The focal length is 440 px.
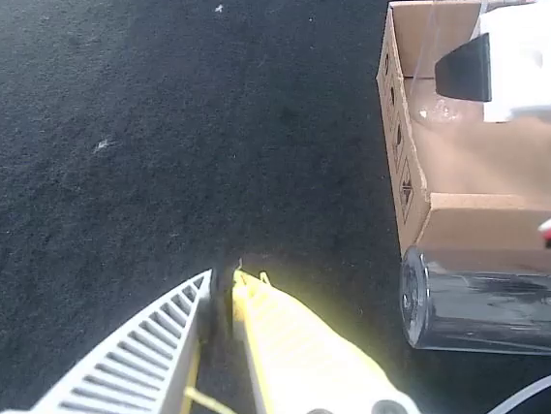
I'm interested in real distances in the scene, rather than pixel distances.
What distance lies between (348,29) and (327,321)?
0.243m

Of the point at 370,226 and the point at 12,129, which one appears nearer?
the point at 370,226

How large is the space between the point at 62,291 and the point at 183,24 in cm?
24.4

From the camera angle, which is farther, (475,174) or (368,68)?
(368,68)

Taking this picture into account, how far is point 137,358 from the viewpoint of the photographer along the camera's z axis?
0.094 m

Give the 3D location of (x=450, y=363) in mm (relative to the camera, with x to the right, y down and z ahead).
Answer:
(73, 65, 188)

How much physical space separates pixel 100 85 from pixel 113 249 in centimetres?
14.7

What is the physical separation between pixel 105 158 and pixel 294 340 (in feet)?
0.693

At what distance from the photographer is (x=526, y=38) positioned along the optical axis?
13.9cm

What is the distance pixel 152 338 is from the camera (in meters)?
0.100

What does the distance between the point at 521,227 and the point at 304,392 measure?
139 millimetres

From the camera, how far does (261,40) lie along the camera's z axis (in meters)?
0.345

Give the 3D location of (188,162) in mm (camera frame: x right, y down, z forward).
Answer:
(-53, -27, 266)

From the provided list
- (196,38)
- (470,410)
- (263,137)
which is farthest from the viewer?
(196,38)

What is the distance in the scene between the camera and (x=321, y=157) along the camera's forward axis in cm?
26.5

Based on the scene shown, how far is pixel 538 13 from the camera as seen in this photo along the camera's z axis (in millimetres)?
139

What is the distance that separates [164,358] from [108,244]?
0.495ft

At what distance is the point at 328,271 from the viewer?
0.217 meters

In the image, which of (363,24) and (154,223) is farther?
(363,24)

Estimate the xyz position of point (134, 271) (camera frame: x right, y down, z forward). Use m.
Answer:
(-0.071, 0.033, 0.220)

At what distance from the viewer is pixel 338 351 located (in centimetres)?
9.6

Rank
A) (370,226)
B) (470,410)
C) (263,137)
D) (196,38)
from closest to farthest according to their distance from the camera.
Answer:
1. (470,410)
2. (370,226)
3. (263,137)
4. (196,38)

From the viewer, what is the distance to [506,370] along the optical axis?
0.609 feet
